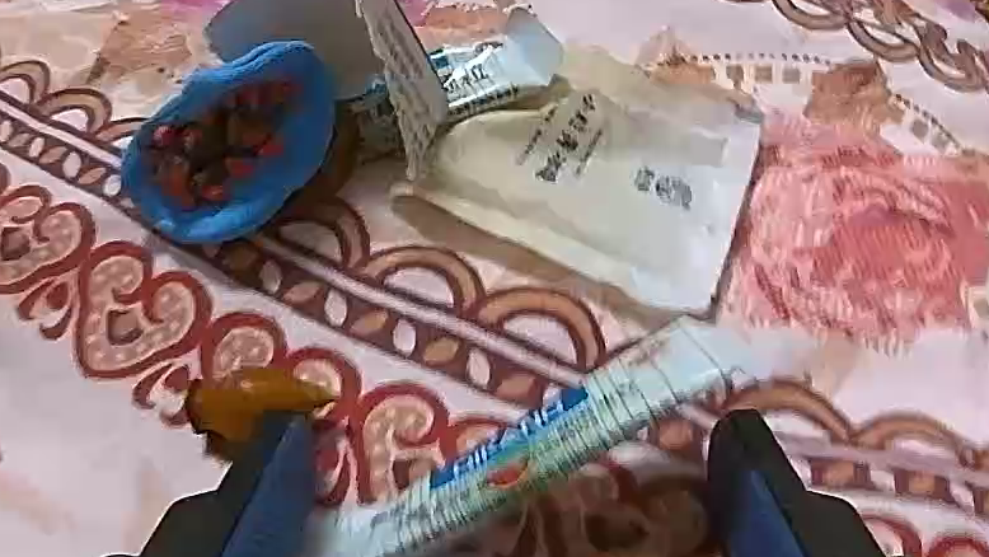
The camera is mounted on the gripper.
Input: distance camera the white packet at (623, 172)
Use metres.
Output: 0.166 m.
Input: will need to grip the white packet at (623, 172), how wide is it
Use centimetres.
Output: About 5.8 cm across.
